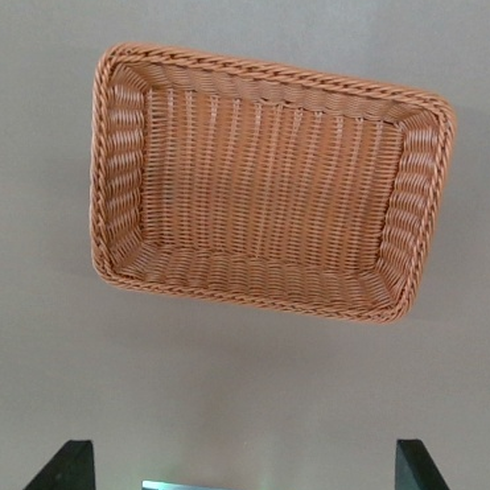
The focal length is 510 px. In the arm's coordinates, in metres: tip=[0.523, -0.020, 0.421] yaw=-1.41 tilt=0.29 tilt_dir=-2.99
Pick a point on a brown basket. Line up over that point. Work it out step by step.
Brown basket: pixel (264, 185)
Spot straight below the gripper: (268, 171)
Gap right in the picture ≈ -0.003 m
Gap up in the picture ≈ -0.015 m
Picture right, in the arm's axes = (cos(yaw), sin(yaw)) = (cos(-1.41), sin(-1.41)) = (0.160, -0.987)
Picture up, in the arm's axes = (-sin(yaw), cos(yaw)) = (0.987, 0.160)
Move = gap right × picture right + gap up × picture up = -0.003 × (0.160, -0.987) + (-0.015) × (0.987, 0.160) = (-0.015, 0.001) m
New position = tip + move = (0.523, -0.020) + (-0.015, 0.001) = (0.508, -0.019) m
Distance to move = √((-0.015)² + 0.001²) = 0.015 m
Lined up before the move (within 0.02 m)? 0.015 < 0.02, so yes
